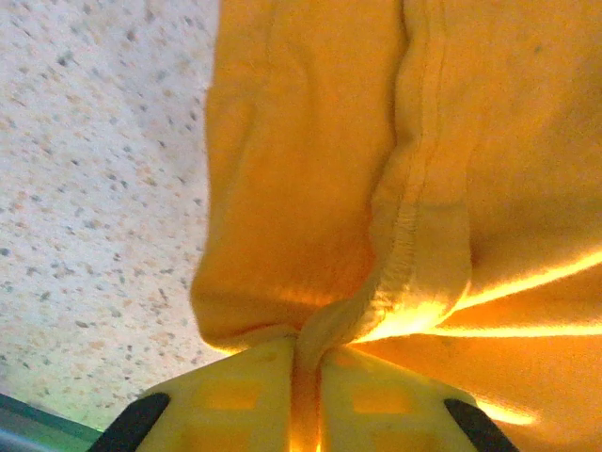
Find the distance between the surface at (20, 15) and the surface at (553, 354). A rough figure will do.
About 9 inches.
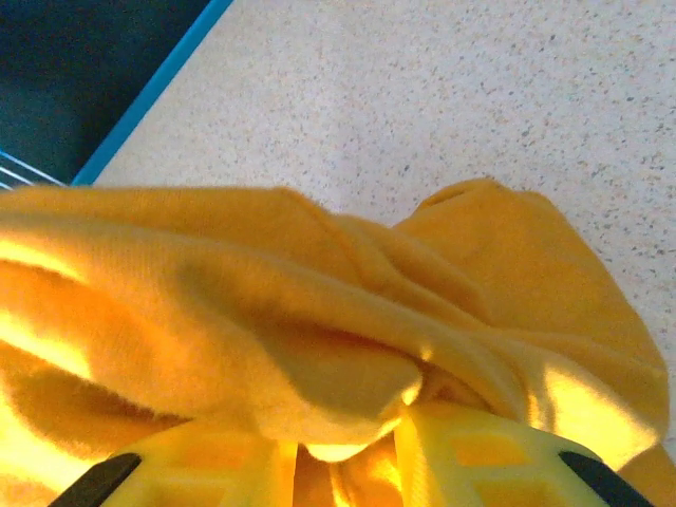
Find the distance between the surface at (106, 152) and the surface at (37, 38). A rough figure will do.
About 6 inches.
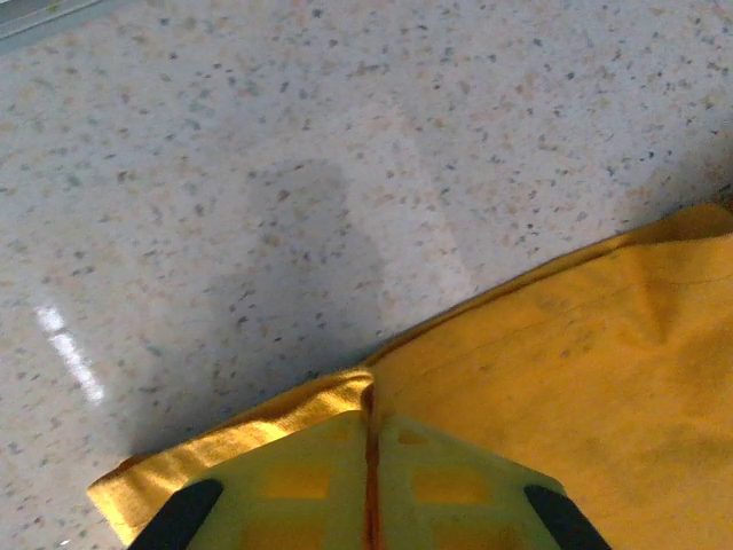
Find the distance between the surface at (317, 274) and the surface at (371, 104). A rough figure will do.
About 2 inches.
